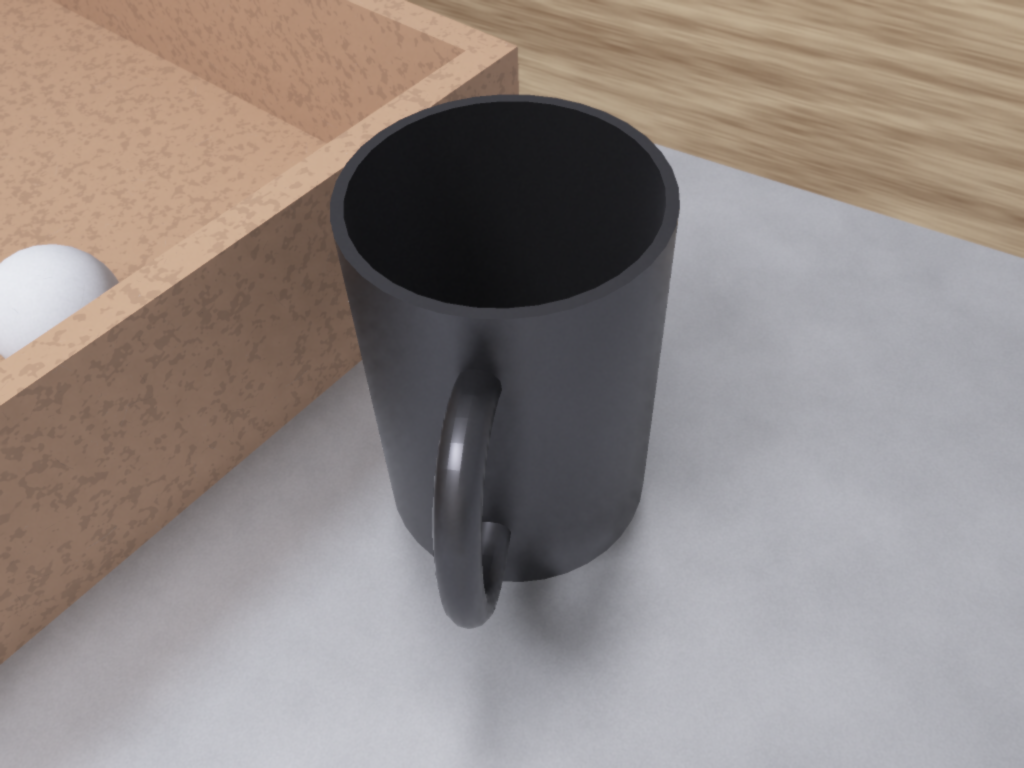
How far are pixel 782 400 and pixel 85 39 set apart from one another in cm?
37.3

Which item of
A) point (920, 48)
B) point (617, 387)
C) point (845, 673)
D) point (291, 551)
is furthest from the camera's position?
point (920, 48)

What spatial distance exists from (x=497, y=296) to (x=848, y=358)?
0.402 ft

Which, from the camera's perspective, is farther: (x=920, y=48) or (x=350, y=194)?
(x=920, y=48)

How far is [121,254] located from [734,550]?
0.247 m

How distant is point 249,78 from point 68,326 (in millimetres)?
209

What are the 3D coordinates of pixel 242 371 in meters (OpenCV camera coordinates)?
(-0.079, -0.004, 0.277)

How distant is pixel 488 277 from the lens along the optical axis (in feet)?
0.910

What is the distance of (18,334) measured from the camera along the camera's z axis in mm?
288

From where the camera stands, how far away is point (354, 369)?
12.59 inches

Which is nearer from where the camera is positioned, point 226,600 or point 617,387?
point 617,387

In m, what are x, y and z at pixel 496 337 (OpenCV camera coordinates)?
(-0.003, -0.009, 0.189)

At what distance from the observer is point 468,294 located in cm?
28.0

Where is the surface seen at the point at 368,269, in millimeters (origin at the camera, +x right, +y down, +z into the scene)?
(-30, -24, 195)

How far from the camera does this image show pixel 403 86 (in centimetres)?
34.0

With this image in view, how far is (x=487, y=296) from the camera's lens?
283 mm

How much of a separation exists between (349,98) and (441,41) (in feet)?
0.222

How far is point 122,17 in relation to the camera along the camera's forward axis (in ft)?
1.461

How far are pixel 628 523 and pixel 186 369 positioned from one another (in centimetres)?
13.2

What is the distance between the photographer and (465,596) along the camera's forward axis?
198 millimetres

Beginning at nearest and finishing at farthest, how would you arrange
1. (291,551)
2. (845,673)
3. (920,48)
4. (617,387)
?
(617,387)
(845,673)
(291,551)
(920,48)

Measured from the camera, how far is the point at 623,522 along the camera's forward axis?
0.887 ft
